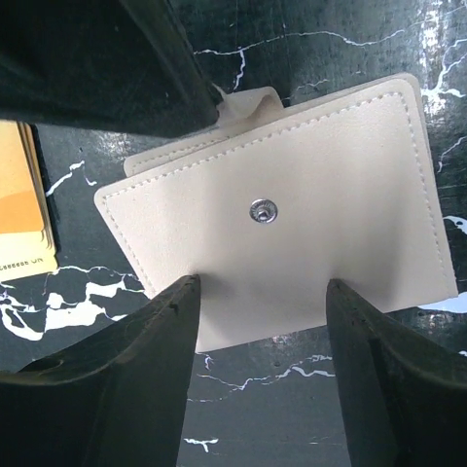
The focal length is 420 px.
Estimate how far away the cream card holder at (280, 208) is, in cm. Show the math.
Actual span ≈ 10.6 cm
Opposite edges: (118, 242), (433, 174)
Span in the image = √((433 - 118)² + (242 - 174)²) = 322 px
Distance = focal length × actual span / span in the image = 420 × 10.6 / 322 = 13.8 cm
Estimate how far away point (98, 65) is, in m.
0.067
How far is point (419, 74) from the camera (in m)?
0.132
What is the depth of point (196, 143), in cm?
14.2
